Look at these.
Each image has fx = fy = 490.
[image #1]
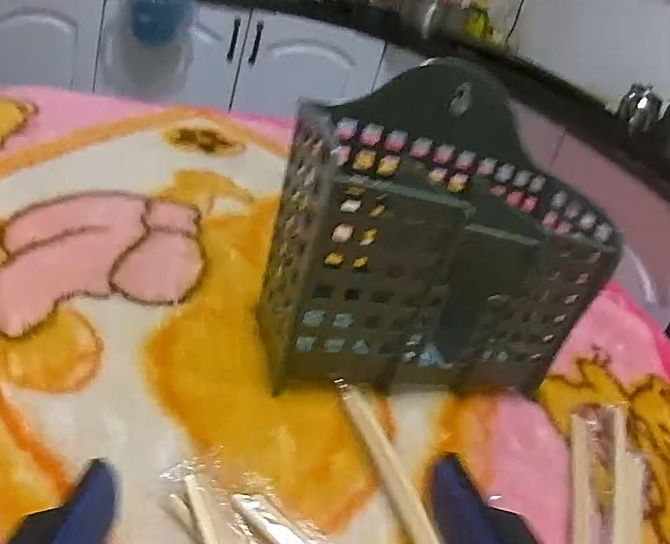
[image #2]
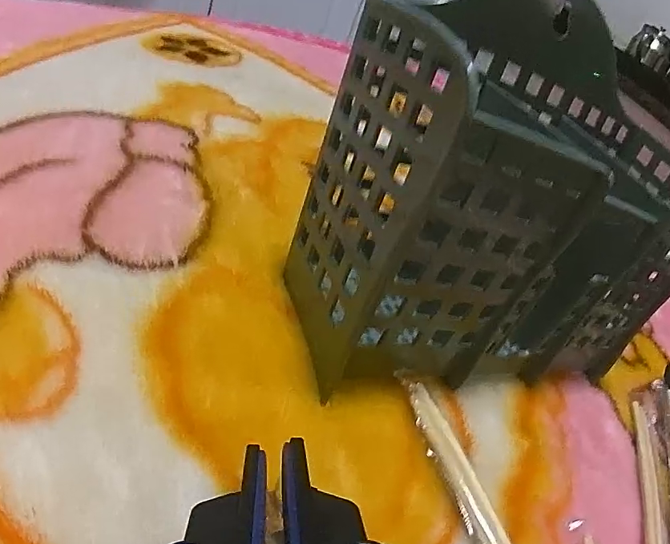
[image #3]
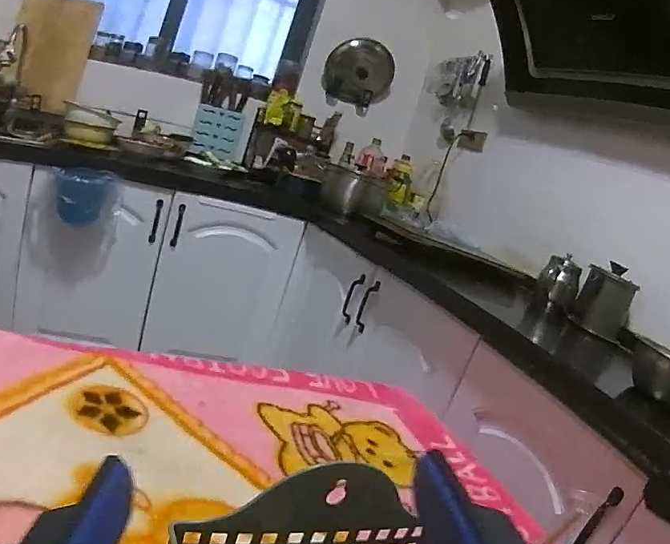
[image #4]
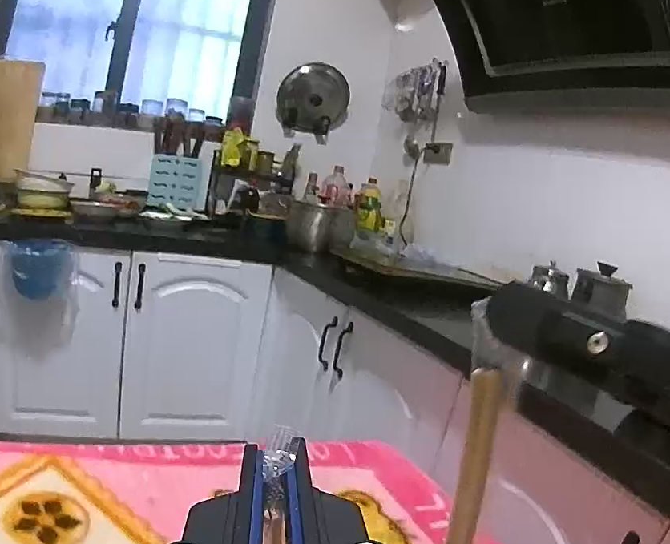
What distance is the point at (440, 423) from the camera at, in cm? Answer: 74.0 centimeters
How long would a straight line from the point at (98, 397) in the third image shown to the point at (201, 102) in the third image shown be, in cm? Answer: 156.4 centimeters
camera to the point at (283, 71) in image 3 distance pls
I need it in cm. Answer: 192.0 centimeters
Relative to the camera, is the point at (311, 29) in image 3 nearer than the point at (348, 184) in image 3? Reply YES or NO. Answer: NO
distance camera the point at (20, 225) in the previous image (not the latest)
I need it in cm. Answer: 116.9 centimeters
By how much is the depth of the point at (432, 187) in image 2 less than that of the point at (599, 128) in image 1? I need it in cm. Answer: 53.3 centimeters
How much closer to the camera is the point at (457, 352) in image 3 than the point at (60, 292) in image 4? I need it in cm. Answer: 33.3 centimeters
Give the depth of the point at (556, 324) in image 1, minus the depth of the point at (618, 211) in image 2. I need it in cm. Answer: 11.6 centimeters
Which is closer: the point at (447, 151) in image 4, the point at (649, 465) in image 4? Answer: the point at (649, 465) in image 4
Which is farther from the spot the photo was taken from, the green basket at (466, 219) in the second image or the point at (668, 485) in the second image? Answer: the point at (668, 485) in the second image
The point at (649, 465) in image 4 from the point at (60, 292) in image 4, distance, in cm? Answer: 131.6 centimeters
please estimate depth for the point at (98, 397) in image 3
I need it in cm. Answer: 47.8 centimeters
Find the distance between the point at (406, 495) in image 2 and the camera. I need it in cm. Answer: 15.0 centimeters
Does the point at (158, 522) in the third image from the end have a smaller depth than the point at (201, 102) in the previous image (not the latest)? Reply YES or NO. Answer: YES
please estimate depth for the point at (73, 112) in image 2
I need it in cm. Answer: 25.5 centimeters
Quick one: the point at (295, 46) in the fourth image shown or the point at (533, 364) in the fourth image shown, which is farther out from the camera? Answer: the point at (295, 46) in the fourth image shown
